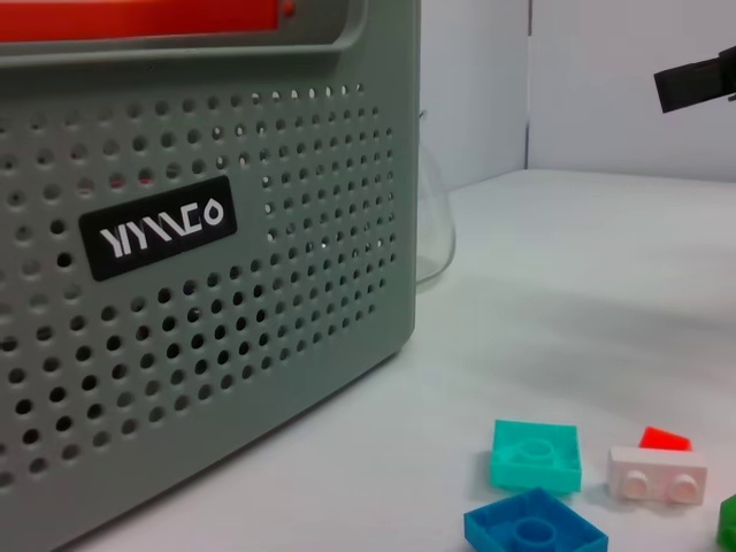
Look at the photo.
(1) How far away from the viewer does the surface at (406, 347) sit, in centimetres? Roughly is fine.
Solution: 39 cm
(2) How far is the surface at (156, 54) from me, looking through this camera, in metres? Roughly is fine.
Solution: 0.22 m
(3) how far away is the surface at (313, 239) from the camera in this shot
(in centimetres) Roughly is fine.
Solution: 29 cm
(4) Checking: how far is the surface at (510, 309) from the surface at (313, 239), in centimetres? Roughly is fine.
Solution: 19 cm
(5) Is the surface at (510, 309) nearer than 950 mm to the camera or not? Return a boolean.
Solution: true
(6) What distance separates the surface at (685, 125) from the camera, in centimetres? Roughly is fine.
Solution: 78 cm
